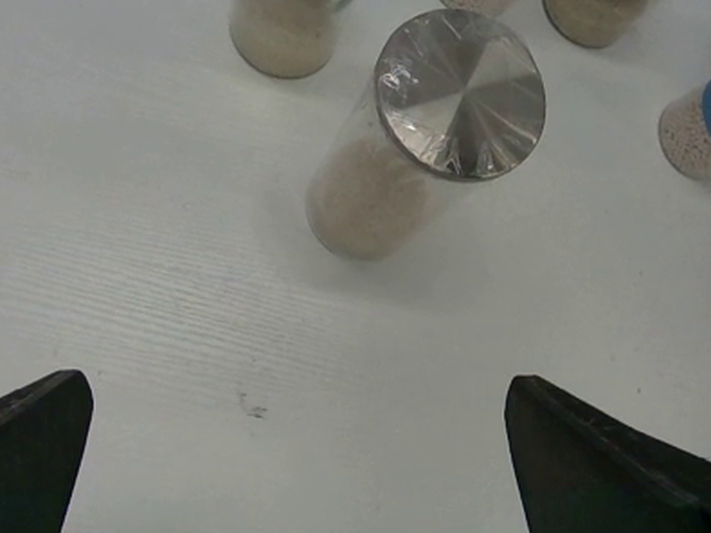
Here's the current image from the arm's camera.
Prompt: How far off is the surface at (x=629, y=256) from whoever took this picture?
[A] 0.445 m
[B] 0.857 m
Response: A

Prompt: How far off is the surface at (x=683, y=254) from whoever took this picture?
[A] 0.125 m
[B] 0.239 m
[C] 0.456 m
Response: C

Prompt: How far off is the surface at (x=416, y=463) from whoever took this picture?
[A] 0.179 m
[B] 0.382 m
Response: B

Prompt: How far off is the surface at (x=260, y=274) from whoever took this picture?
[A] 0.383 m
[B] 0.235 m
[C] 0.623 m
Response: A

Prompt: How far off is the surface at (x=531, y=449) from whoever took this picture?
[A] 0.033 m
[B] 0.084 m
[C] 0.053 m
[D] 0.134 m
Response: D

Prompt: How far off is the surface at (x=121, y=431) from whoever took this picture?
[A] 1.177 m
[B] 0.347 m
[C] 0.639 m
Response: B

